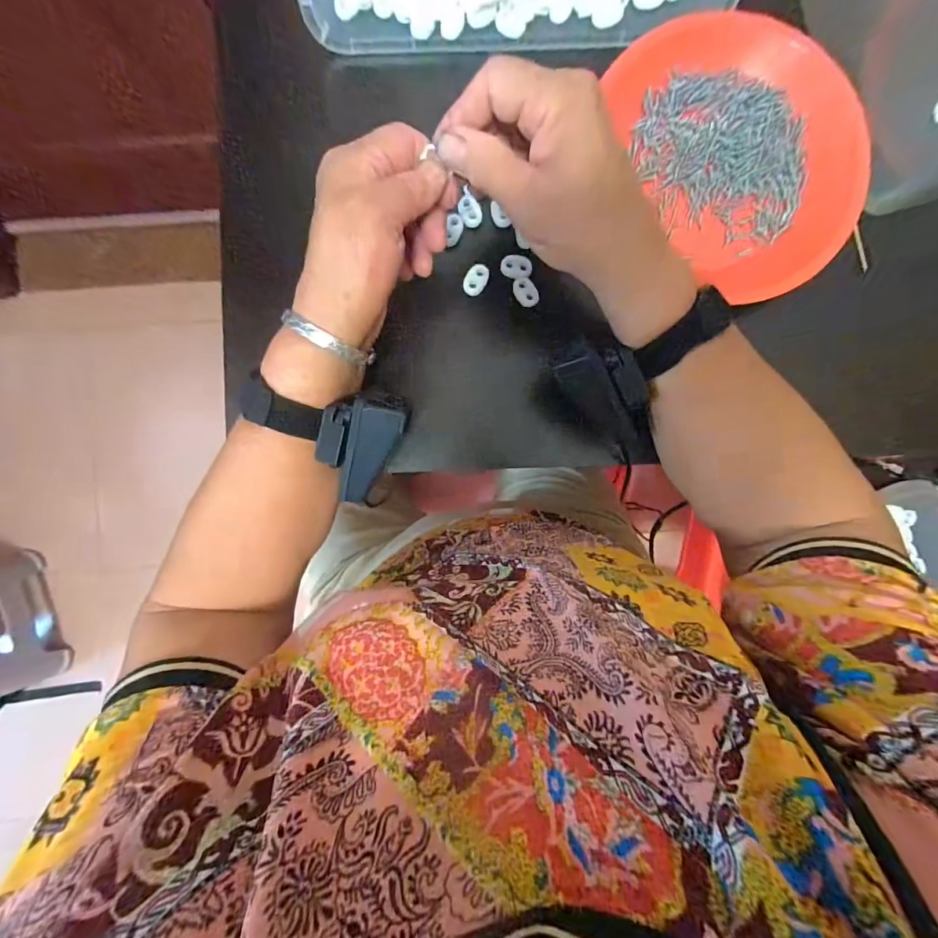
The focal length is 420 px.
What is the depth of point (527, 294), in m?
0.303
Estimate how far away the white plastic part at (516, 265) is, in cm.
30.4
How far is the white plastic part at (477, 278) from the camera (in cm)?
30.3
